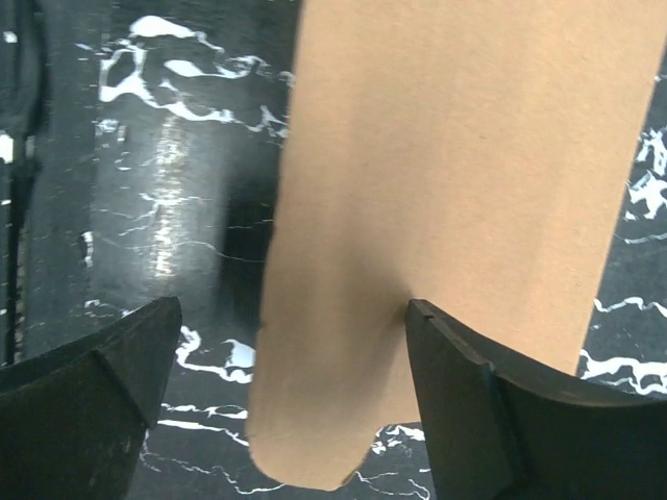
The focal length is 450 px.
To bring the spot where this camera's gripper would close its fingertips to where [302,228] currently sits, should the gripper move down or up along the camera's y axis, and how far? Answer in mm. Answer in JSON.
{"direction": "up", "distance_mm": 26}

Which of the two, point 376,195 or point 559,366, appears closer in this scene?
point 376,195

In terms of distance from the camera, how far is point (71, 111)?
0.197 m

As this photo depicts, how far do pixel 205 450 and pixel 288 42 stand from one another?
0.209m

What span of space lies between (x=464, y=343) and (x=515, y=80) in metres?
0.094

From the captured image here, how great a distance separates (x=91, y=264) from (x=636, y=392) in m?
0.303

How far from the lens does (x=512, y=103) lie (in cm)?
15.0

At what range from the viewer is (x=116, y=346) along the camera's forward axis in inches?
3.88

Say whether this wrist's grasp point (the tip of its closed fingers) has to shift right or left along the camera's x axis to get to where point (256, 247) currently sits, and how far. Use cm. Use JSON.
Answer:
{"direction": "left", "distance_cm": 2.3}

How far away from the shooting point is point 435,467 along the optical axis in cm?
11.8

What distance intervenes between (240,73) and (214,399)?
16.1cm

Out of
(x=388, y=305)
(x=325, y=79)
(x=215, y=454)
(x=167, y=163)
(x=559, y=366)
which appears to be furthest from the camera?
(x=215, y=454)

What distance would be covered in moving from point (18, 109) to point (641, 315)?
33.1 centimetres

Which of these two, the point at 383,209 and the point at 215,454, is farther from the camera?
the point at 215,454

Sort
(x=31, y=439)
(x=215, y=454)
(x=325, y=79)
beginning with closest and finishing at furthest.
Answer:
1. (x=31, y=439)
2. (x=325, y=79)
3. (x=215, y=454)

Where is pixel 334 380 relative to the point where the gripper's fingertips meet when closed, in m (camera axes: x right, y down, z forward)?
(0.015, 0.025, 0.004)

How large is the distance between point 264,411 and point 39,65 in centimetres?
17.8

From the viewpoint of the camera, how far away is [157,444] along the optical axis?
233 mm

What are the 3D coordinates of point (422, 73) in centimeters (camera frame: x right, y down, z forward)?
(2.7, -5.3, 13.8)

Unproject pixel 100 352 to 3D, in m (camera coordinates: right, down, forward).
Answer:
(-0.049, 0.022, 0.092)

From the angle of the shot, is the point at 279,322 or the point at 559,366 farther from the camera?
the point at 559,366

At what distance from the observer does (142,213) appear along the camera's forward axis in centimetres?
20.8

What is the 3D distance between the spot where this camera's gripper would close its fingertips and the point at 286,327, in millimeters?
8

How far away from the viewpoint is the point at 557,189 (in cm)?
16.4

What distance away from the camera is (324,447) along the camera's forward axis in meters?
0.160

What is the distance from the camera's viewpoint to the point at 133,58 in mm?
194

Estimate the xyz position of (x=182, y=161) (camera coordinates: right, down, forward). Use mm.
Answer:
(-70, -41, 206)
